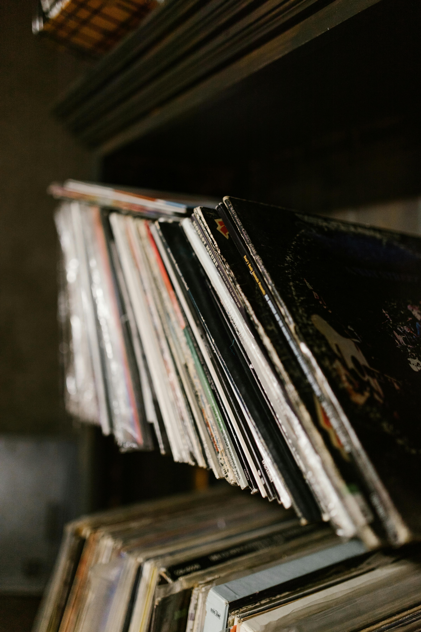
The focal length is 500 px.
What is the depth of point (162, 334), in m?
0.582
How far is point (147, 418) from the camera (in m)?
0.622
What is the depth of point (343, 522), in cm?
36.6
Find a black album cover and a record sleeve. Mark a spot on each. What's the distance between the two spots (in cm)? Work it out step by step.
Black album cover: pixel (278, 341), depth ~ 41.8 cm
Record sleeve: pixel (273, 389), depth ~ 42.4 cm
Difference across the image ~ 4.1 cm
Depth difference = 42.4 - 41.8 = 0.6 cm
Total distance = sqrt(difference across the image**2 + depth difference**2) = sqrt(4.1**2 + 0.6**2) = 4.1 cm
